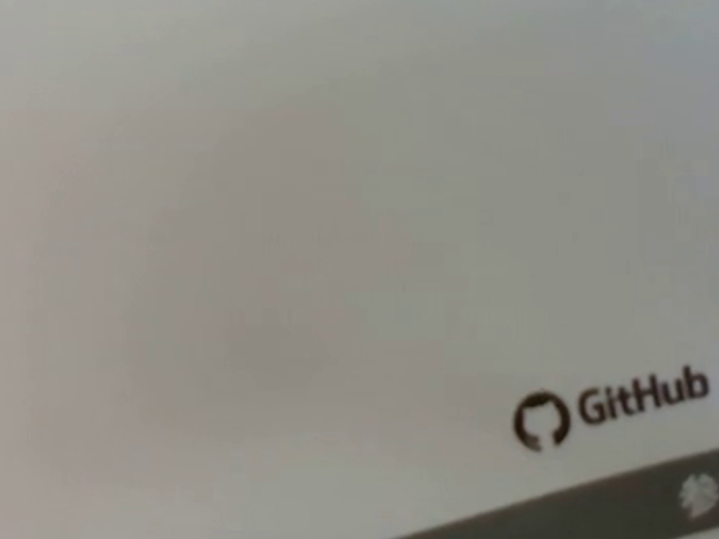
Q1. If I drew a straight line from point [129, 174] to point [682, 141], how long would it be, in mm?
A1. ~48mm

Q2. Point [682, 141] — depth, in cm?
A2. ~11.0cm

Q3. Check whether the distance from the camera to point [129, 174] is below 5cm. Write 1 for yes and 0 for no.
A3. 0

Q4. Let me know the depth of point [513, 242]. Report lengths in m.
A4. ~0.107m

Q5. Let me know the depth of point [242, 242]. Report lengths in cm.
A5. ~10.4cm

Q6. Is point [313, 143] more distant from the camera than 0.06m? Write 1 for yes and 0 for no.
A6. 1

